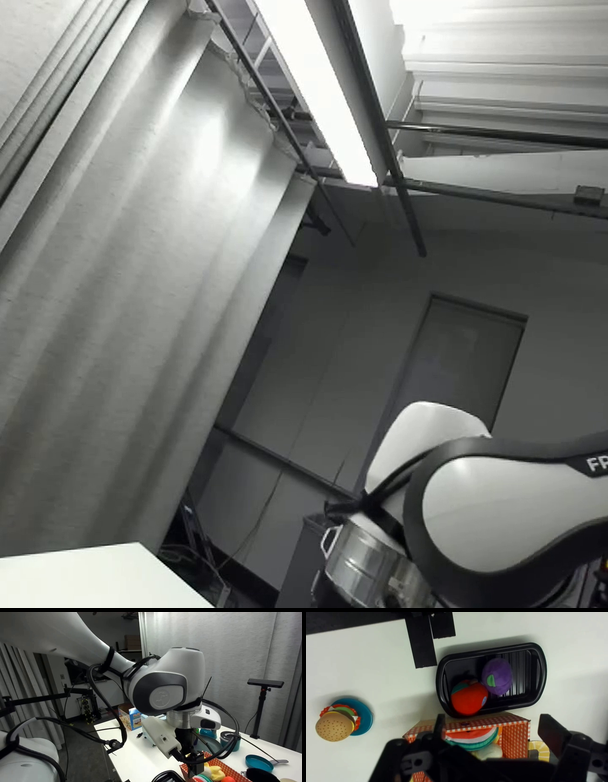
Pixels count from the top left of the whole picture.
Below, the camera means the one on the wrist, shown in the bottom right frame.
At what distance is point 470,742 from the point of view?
357 mm

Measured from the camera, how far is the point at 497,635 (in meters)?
0.393

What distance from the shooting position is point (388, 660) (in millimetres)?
392

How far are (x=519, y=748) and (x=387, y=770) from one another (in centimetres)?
38.0

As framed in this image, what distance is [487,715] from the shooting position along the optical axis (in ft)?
1.378

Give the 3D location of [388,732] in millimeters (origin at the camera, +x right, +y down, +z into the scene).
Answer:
(-181, 92, 457)

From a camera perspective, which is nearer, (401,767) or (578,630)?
(401,767)

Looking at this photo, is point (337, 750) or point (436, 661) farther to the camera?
point (337, 750)

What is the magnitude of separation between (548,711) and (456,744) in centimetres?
28.4

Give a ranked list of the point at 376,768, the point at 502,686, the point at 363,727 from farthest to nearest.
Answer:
the point at 363,727 → the point at 502,686 → the point at 376,768

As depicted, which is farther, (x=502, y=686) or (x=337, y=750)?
(x=337, y=750)

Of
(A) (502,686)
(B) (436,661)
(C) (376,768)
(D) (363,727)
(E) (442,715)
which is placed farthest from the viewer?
(D) (363,727)

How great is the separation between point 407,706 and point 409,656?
0.126m

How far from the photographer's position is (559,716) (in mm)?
487

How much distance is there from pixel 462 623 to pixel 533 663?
0.187 metres

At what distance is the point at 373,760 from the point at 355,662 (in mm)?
271

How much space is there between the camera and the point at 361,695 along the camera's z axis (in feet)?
1.359

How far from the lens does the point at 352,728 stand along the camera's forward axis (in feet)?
1.294

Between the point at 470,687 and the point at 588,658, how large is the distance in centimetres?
31.6

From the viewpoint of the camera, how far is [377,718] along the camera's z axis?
17.30 inches

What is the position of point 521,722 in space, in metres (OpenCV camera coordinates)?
(0.132, 0.051, 0.357)

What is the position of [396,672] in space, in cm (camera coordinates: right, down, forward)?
(-14.1, -5.9, 40.3)

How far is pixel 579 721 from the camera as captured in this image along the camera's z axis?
19.57 inches
